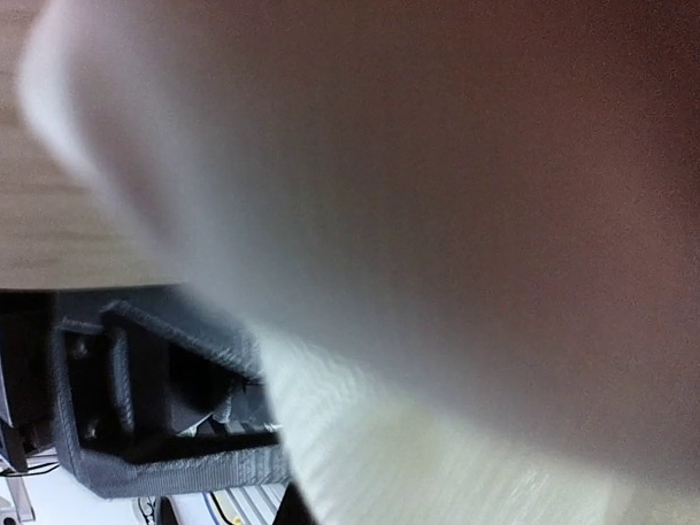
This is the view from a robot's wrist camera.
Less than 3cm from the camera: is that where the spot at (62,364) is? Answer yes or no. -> No.
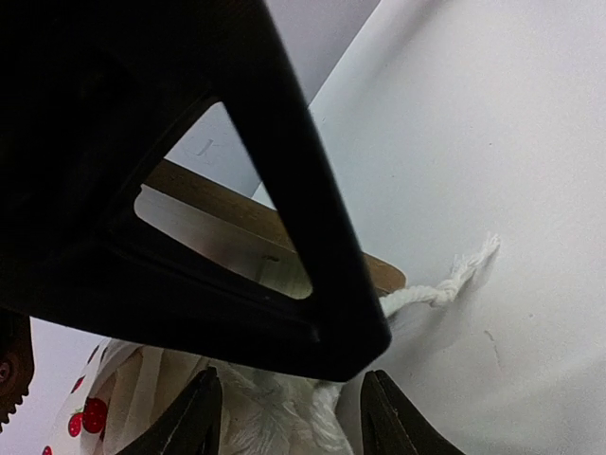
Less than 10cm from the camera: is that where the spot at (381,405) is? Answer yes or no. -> Yes.
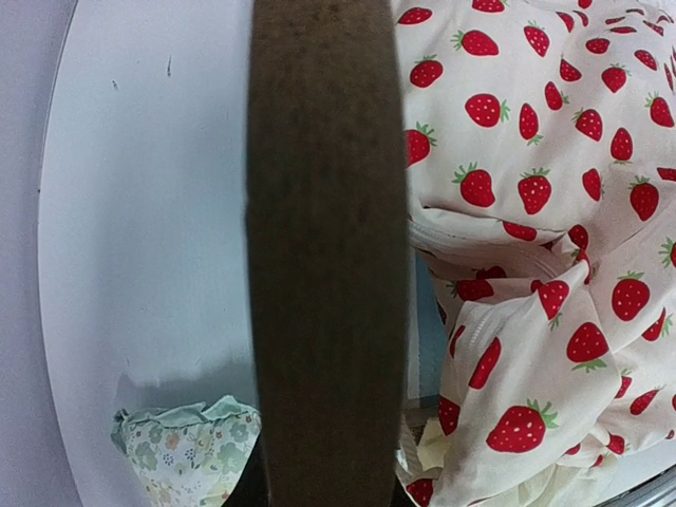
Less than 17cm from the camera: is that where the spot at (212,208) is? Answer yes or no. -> No.
